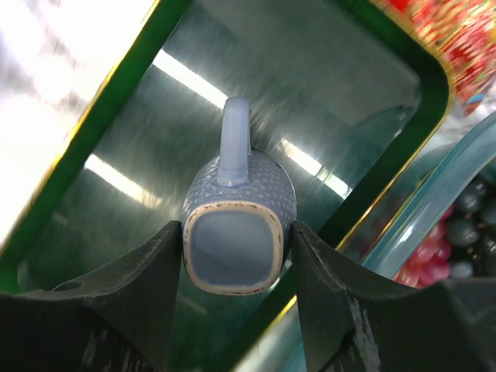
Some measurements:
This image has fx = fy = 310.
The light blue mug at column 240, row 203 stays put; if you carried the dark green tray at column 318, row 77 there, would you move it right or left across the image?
left
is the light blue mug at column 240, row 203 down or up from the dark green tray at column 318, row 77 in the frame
down
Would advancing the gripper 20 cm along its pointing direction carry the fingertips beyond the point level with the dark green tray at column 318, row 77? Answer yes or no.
yes
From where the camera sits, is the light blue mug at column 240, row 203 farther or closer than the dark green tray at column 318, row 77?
closer
